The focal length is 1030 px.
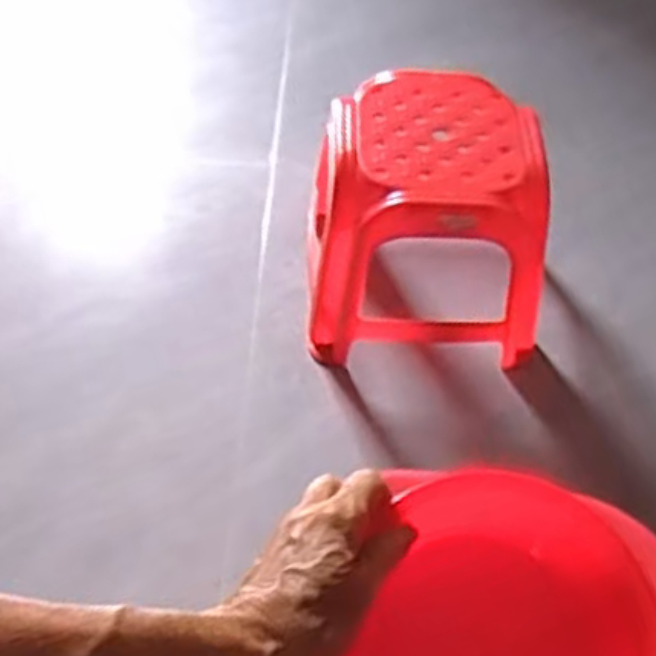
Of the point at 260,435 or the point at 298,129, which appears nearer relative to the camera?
the point at 260,435

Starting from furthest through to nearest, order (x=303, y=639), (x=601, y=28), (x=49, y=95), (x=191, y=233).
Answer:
(x=601, y=28) > (x=49, y=95) > (x=191, y=233) > (x=303, y=639)

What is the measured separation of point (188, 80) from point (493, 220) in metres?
0.743

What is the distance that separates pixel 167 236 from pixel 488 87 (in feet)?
1.603

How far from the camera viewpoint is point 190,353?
1322 mm

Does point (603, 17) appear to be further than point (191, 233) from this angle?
Yes

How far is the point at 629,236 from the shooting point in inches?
59.19

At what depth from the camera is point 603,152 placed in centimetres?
162.2

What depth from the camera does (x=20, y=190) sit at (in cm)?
149.1

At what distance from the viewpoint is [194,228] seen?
1449mm

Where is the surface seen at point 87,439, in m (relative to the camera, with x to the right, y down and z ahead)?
(-0.271, 0.124, 1.229)

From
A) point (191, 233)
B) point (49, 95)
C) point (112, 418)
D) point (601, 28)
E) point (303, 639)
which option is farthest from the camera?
point (601, 28)

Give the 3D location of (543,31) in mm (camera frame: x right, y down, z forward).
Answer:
(397, -546, 1836)

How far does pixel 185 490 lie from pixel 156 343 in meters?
0.203

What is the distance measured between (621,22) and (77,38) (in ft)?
3.231

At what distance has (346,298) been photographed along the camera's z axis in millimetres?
1258

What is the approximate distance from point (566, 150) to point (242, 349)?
64.4 cm

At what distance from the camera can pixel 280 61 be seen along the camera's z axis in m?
1.685

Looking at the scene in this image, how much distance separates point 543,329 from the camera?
1.365 meters

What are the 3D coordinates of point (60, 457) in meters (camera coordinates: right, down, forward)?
(-0.296, 0.142, 1.210)

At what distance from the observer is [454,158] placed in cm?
118.6

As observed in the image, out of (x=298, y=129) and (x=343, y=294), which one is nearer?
(x=343, y=294)

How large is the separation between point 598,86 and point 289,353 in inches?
31.25
